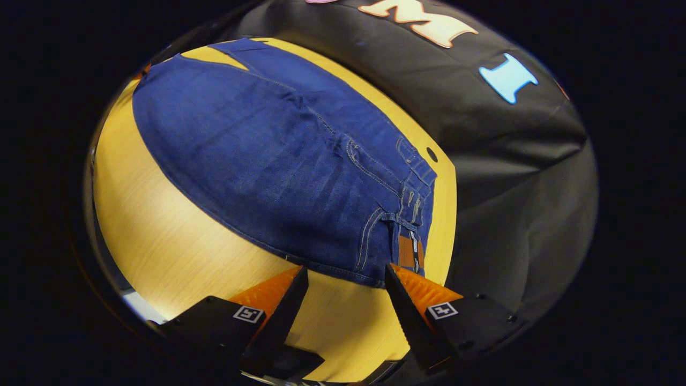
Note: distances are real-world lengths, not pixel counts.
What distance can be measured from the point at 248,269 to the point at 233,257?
0.017 meters

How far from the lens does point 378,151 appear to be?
9.96 inches

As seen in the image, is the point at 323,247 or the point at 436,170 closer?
the point at 323,247

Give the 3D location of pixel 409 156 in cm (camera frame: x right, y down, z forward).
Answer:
(12.8, -8.9, 30.5)

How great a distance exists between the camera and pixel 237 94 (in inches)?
6.17

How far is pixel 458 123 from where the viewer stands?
41.9 centimetres

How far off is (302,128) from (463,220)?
75.5cm

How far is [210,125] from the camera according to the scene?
0.418 ft

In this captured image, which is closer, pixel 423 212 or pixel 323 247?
pixel 323 247

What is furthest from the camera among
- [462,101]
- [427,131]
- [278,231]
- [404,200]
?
[427,131]

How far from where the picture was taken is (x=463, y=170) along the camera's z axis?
1.853 feet

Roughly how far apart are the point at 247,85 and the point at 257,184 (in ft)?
0.613

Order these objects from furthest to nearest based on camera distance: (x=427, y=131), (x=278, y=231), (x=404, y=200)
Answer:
(x=427, y=131) > (x=404, y=200) > (x=278, y=231)

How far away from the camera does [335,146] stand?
0.684 ft

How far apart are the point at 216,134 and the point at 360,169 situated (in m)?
0.178

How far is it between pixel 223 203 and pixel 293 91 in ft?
0.706

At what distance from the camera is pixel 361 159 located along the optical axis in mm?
223

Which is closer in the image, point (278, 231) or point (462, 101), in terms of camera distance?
point (278, 231)

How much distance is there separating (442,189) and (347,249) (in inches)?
12.11

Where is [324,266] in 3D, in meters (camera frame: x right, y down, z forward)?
(-0.017, 0.071, 0.144)

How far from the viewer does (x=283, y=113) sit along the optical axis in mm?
185

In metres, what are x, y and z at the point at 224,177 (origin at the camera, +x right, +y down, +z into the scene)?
(-0.107, -0.020, 0.126)

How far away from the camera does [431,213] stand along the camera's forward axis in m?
0.270
